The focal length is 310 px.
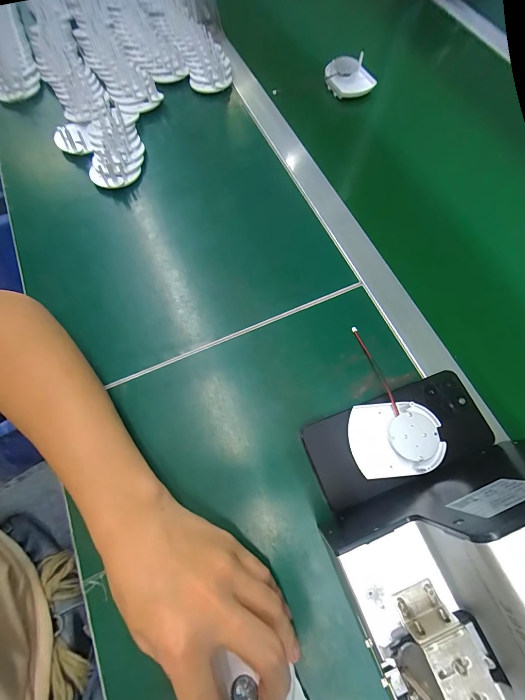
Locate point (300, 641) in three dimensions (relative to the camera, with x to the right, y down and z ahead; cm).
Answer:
(2.8, 22.0, 23.3)

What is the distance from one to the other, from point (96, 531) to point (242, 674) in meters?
0.136

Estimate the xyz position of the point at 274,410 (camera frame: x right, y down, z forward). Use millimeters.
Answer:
(12, 58, 294)

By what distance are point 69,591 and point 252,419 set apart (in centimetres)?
26.1

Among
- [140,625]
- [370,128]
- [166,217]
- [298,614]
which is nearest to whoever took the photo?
[140,625]

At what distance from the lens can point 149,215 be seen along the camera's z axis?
37.3 centimetres

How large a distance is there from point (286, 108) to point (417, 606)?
0.927m

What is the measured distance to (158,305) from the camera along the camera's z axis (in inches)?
13.06

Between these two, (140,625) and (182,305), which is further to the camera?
(182,305)

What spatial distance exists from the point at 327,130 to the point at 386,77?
16.4 centimetres

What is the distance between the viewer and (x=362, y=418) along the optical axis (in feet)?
0.883

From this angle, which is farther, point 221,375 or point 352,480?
point 221,375

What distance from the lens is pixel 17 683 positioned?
24.5cm

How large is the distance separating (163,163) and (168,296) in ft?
0.635

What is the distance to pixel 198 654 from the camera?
0.171 metres

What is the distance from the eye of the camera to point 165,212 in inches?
14.80

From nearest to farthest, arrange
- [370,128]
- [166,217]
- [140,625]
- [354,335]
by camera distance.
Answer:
[140,625] < [354,335] < [166,217] < [370,128]

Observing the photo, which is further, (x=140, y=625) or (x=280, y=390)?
(x=280, y=390)

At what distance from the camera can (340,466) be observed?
0.260 meters

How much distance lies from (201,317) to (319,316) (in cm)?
12.7

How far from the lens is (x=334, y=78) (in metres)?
0.441

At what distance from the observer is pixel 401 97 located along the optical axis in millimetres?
764

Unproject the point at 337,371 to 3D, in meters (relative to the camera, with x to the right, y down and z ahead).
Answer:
(0.074, 0.021, 0.305)
